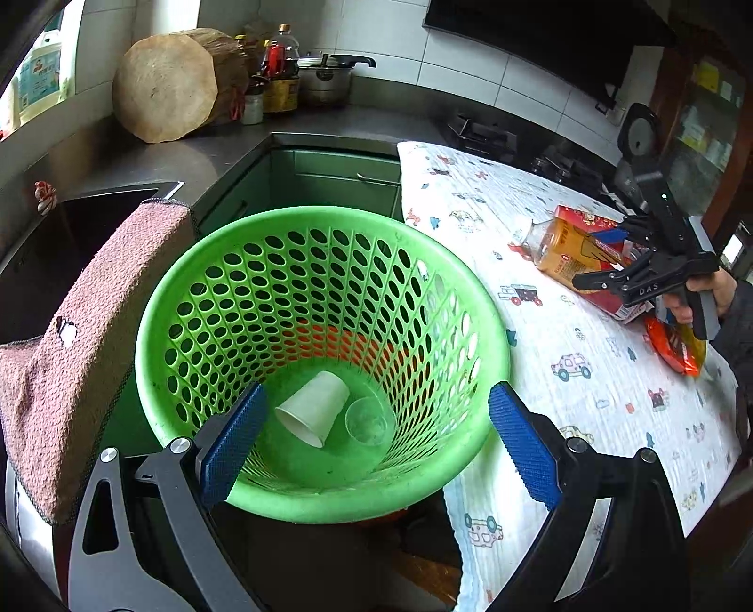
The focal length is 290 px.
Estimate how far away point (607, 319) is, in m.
0.265
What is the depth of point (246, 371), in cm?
32.4
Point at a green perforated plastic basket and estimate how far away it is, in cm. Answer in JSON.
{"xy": [324, 358], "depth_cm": 41.5}
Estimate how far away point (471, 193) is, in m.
0.413
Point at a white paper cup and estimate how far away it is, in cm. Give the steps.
Location: (313, 407)
Endpoints: (292, 394), (336, 417)
Size in pixels = sqrt((336 - 292)^2 + (417 - 394)^2) = 50 px
True size ≈ 6.1 cm
Distance = focal length * true size / size in pixels = 290 * 6.1 / 50 = 35.4 cm
